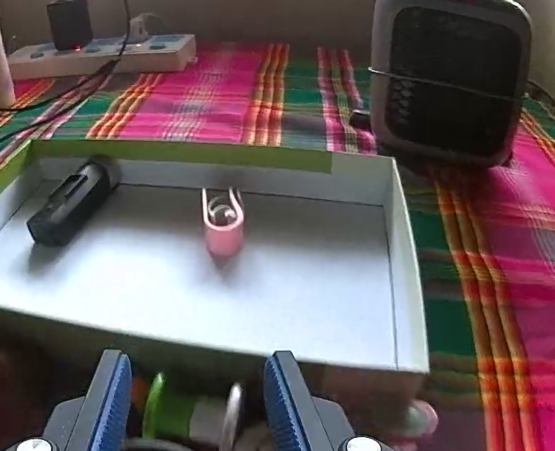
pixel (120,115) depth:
0.38 meters
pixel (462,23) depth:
0.27 meters
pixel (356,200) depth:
0.28 meters
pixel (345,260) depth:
0.24 meters
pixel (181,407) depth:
0.14 meters
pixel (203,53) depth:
0.53 meters
